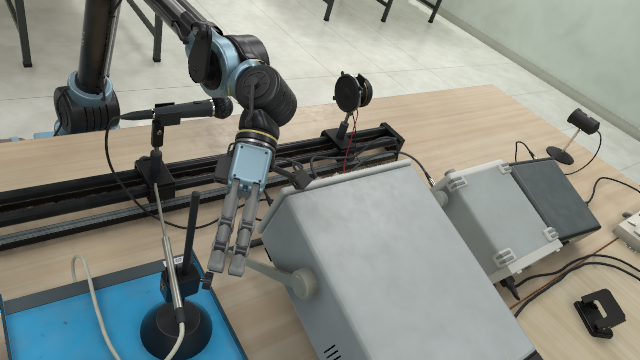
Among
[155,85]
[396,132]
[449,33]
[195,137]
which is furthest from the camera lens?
[449,33]

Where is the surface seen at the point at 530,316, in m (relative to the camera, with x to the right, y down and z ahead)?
(0.495, 0.321, 1.067)

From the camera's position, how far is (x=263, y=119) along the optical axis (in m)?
0.658

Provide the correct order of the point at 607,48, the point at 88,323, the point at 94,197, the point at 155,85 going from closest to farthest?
1. the point at 88,323
2. the point at 94,197
3. the point at 155,85
4. the point at 607,48

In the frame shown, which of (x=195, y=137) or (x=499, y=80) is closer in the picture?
(x=195, y=137)

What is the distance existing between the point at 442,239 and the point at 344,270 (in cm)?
23.0

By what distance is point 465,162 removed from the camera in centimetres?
153.5

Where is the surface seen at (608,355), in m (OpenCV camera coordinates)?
(0.662, 0.403, 1.041)

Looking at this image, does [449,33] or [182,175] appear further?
[449,33]

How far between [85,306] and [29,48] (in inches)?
101.74

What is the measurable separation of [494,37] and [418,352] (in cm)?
563.2

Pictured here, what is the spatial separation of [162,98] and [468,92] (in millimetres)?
1856

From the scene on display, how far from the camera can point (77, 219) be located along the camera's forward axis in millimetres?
899

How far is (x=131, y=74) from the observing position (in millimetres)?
2966

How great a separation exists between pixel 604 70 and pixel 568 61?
38.1 cm

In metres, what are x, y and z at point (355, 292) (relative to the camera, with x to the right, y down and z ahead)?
(0.055, 0.173, 0.698)

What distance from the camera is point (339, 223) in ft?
2.502

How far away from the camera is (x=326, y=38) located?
4.366m

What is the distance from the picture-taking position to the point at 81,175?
1.020m

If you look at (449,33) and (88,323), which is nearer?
(88,323)

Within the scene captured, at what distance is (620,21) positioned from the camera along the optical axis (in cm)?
448.6

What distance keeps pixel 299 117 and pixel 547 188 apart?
0.763 meters

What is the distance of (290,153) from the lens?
1.272m
